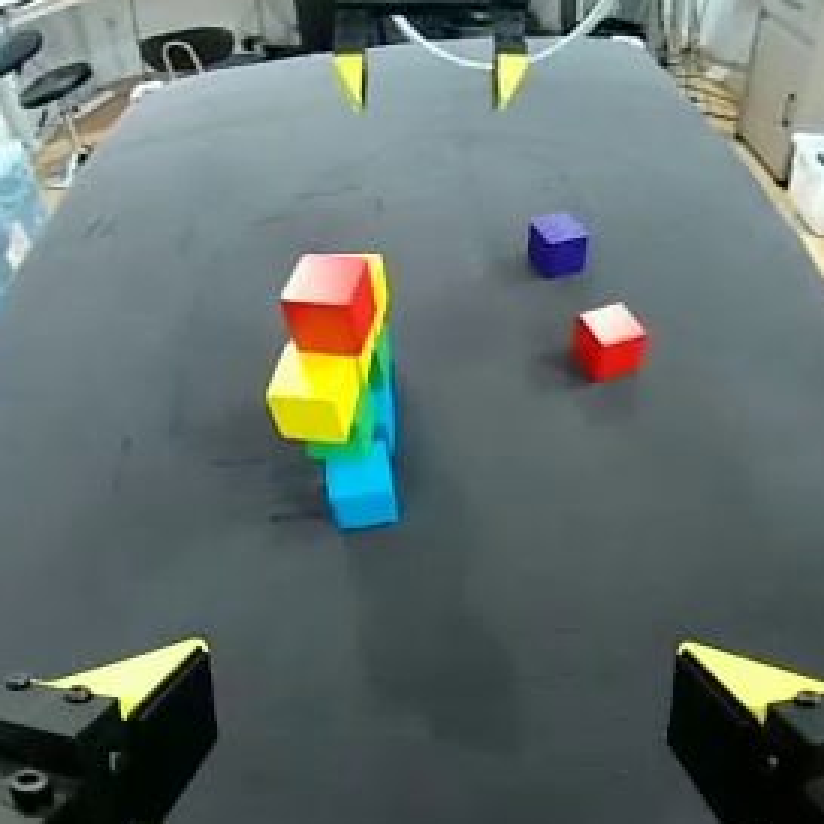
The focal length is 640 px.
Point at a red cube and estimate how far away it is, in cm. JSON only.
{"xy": [327, 294], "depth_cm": 24.7}
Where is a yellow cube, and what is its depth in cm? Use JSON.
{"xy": [312, 390], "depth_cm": 25.5}
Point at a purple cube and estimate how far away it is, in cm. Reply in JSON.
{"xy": [553, 233], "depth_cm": 40.6}
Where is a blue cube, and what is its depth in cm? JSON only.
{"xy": [360, 484], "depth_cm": 29.5}
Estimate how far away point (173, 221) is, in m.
0.50
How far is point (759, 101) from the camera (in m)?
1.81
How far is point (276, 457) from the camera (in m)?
0.34
